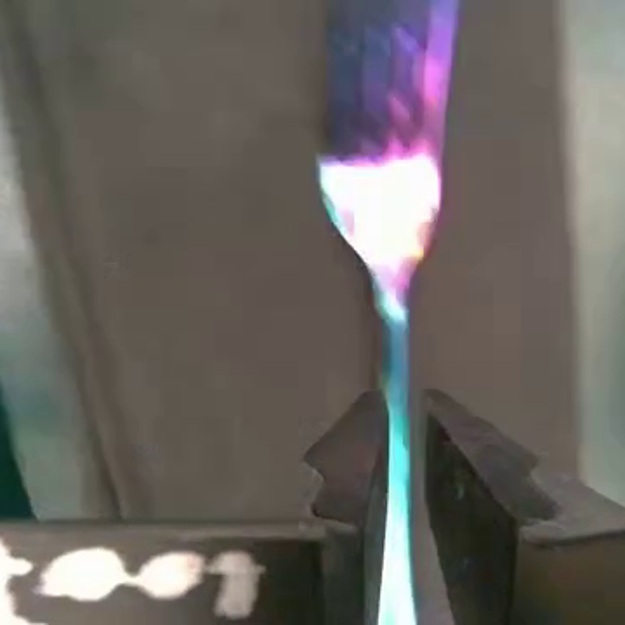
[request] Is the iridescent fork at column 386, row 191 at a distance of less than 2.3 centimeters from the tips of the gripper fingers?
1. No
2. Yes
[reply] 1
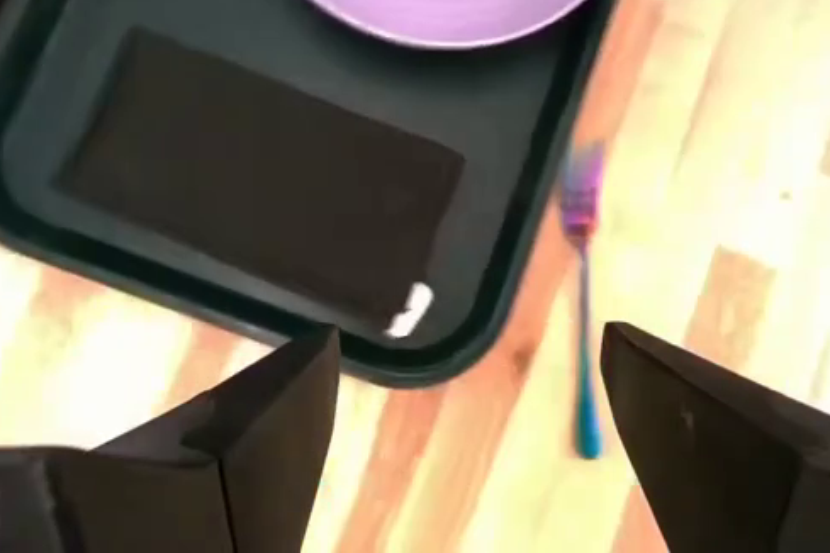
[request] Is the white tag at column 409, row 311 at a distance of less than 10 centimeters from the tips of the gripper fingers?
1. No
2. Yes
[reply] 1
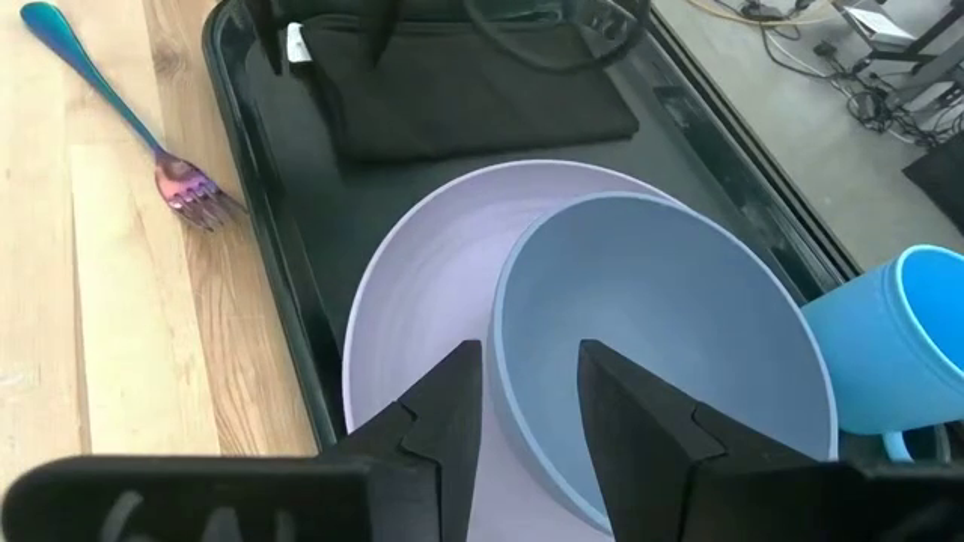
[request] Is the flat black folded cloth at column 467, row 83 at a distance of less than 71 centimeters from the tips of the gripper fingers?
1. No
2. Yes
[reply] 2
